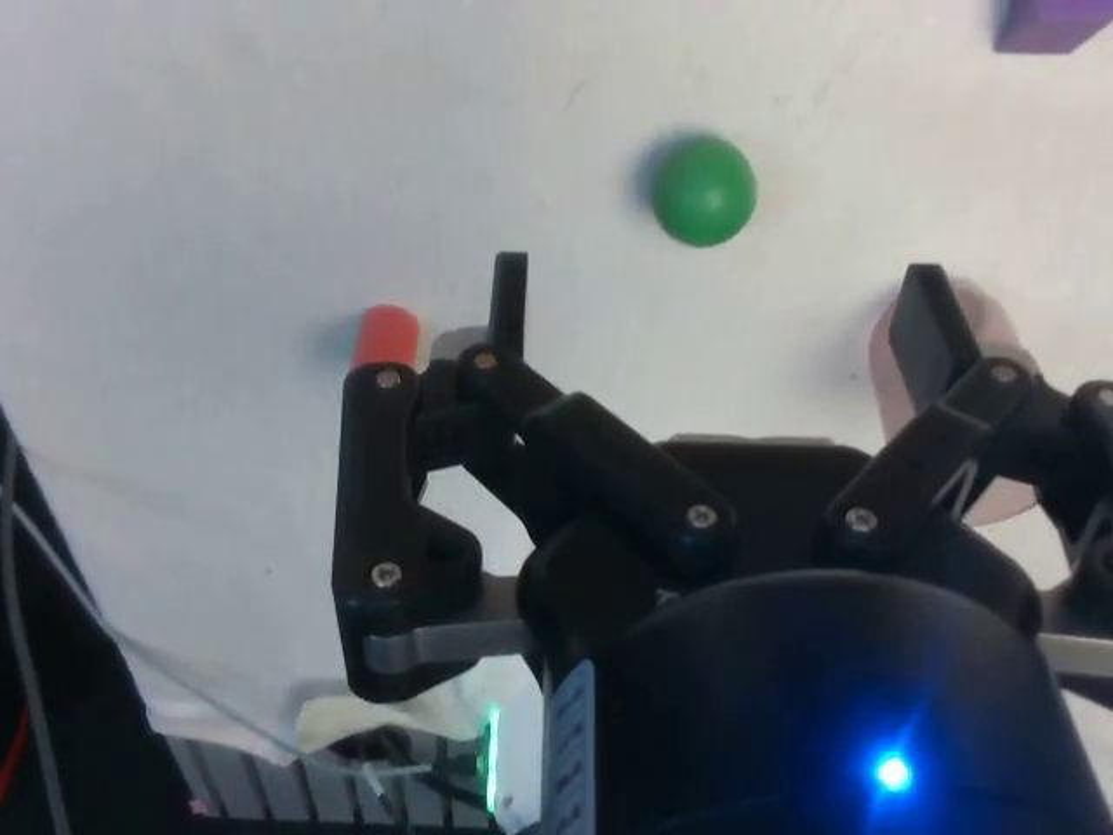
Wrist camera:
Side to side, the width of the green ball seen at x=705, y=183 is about 1.6 in.
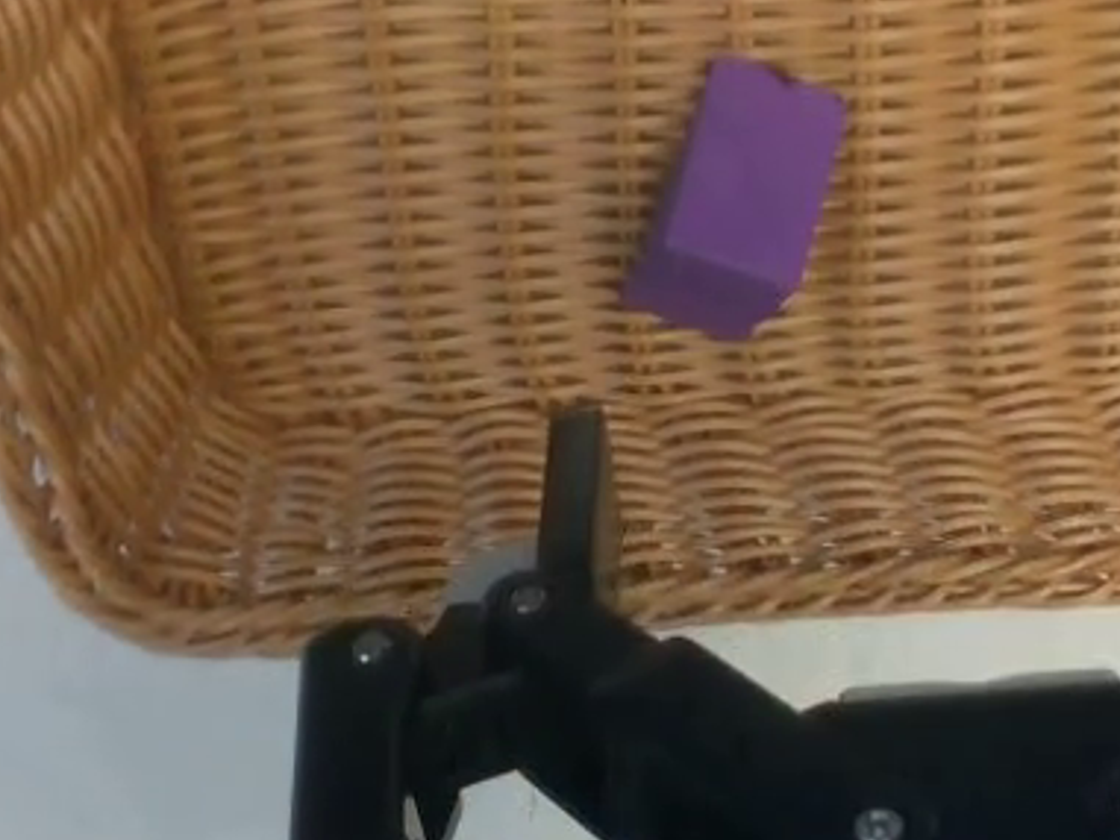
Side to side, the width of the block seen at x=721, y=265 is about 1.2 in.
